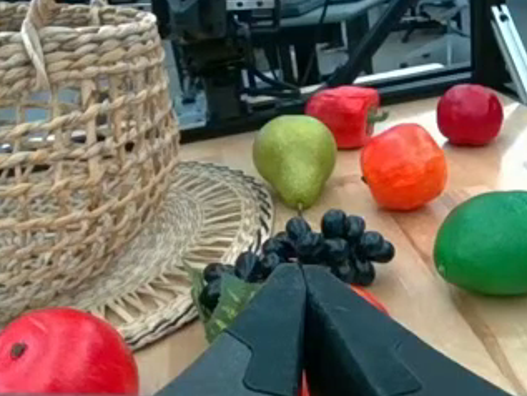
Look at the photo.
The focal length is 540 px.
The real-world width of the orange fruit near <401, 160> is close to 6.3 cm.
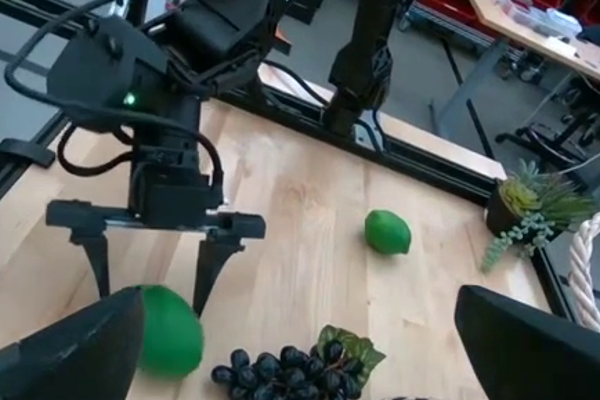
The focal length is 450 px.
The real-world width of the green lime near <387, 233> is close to 5.5 cm.
